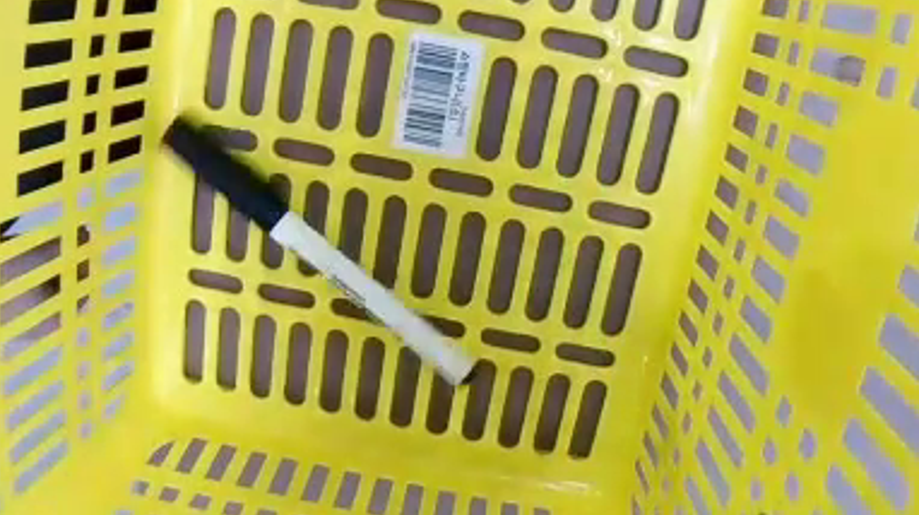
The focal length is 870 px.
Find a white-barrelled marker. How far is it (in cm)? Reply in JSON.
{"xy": [186, 140], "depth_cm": 27.7}
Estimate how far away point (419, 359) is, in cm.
31.7
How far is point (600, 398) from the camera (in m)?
0.32
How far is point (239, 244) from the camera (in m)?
0.30
